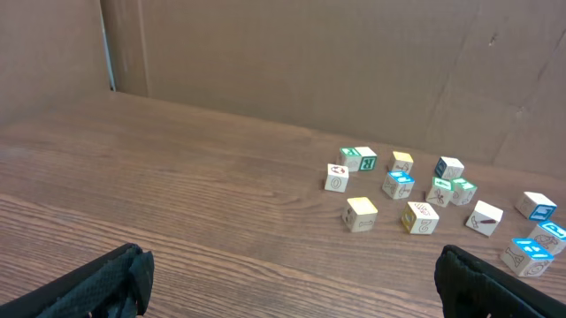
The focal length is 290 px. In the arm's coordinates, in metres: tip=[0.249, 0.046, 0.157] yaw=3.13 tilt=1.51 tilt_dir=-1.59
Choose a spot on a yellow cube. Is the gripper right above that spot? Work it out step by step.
Yellow cube: pixel (362, 212)
Spot straight below the gripper: below the image
Offset right in the image ≈ 0.115 m
Offset up in the image ≈ 0.205 m
Image right, in the arm's axes = (cos(yaw), sin(yaw)) = (cos(3.13), sin(3.13)) = (-1.000, 0.012)
Image up, in the arm's axes = (-sin(yaw), cos(yaw)) = (-0.012, -1.000)
Move = offset right × image right + offset up × image up = 0.115 × (-1.000, 0.012) + 0.205 × (-0.012, -1.000) = (-0.117, -0.204) m
Target = tip + move = (0.249, 0.046) + (-0.117, -0.204) = (0.132, -0.158) m
Distance to move = √((-0.117)² + (-0.204)²) = 0.235 m
Lined up (within 0.02 m)? 0.235 ≥ 0.02, so no
